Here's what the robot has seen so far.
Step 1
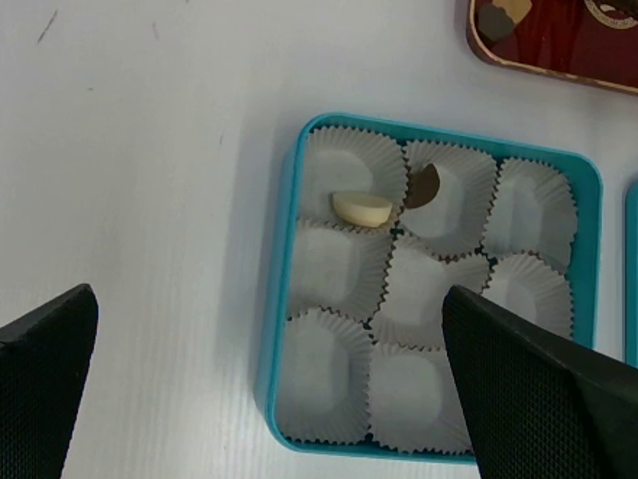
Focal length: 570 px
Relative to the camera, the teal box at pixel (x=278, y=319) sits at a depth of 30 cm.
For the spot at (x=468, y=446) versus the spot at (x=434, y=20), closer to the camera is the spot at (x=468, y=446).
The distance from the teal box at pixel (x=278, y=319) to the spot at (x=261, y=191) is 9 cm.
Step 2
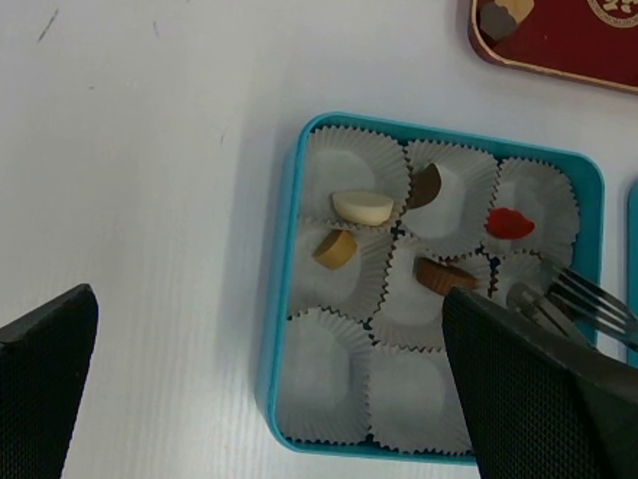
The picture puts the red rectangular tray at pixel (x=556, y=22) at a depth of 40 cm.
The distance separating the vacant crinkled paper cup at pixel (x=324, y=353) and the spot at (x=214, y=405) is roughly 7 cm.
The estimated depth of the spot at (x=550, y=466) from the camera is 10 cm.
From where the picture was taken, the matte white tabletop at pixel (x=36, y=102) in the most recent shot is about 33 cm away.
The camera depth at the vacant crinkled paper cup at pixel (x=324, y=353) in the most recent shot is 35 cm.
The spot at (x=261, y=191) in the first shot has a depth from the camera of 35 cm.
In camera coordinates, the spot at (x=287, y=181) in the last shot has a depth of 34 cm.
